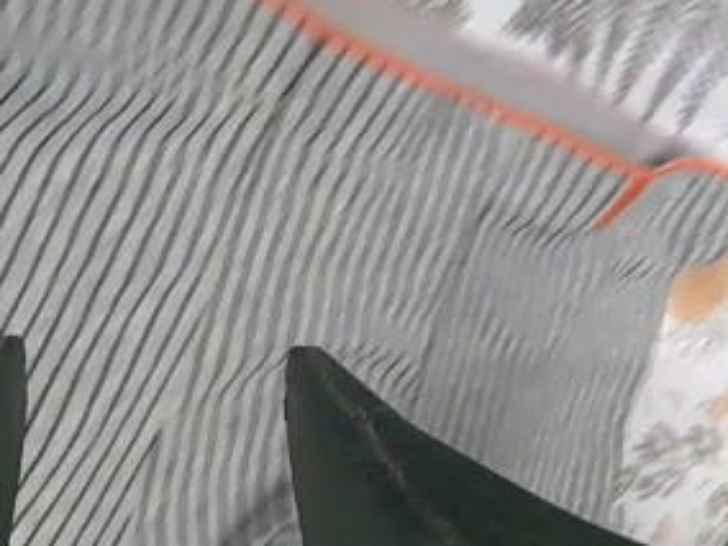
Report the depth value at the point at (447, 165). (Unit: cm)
It's about 30.7 centimetres away.

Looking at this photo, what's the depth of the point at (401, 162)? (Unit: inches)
11.6 inches from the camera.

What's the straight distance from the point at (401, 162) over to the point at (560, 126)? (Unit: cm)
The distance is about 6.6 centimetres.

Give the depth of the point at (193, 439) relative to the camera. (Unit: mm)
I'd say 278 millimetres.

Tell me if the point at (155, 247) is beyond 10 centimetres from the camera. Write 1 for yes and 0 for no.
1

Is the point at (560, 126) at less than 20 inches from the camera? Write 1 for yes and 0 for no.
1

